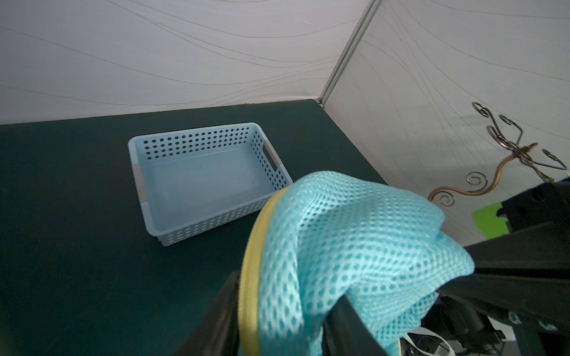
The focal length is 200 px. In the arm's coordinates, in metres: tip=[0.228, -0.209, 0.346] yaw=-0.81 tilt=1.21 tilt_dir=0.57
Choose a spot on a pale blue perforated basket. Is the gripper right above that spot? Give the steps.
Pale blue perforated basket: pixel (201, 172)
Spot straight below the gripper: (281, 285)
Offset right in the image ≈ -0.052 m
Offset up in the image ≈ 0.284 m
Image right, in the arm's axes = (cos(yaw), sin(yaw)) = (cos(-0.81), sin(-0.81)) = (0.689, -0.724)
Image up, in the arm's axes = (-sin(yaw), cos(yaw)) = (0.724, 0.689)
Move = offset right * image right + offset up * image up = -0.052 * (0.689, -0.724) + 0.284 * (0.724, 0.689) = (0.170, 0.233) m
Target = tip + move = (0.228, -0.209) + (0.170, 0.233) = (0.398, 0.024) m
Length of the move = sqrt(0.170^2 + 0.233^2) = 0.288 m
Lined up (within 0.02 m)? 0.288 >= 0.02, so no
